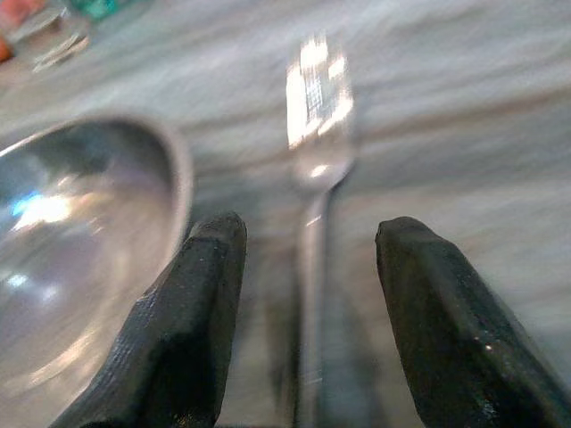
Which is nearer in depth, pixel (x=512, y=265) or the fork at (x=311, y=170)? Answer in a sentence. Looking at pixel (x=512, y=265) and the fork at (x=311, y=170), what sits nearer the lens is pixel (x=512, y=265).
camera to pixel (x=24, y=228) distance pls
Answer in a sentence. Relative to the camera, pixel (x=24, y=228) sits at a depth of 163 millimetres.
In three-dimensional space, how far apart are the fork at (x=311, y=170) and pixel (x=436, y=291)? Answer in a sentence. Measured point to point, the fork at (x=311, y=170) and pixel (x=436, y=291) are 76 millimetres apart.
